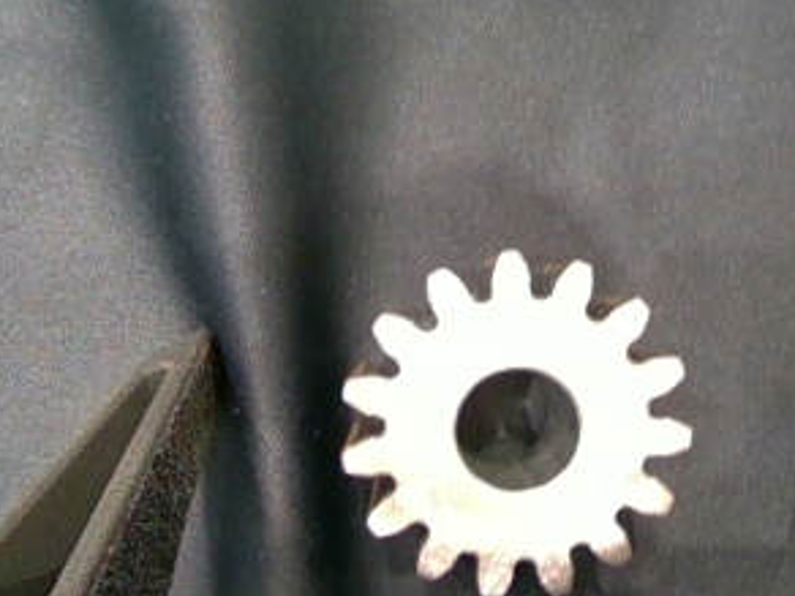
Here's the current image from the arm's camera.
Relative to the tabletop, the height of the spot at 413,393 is 0.03m.
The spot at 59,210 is 0.00m above the tabletop.
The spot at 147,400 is 0.02m above the tabletop.
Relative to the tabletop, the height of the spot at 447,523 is 0.03m.
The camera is 0.13m above the tabletop.
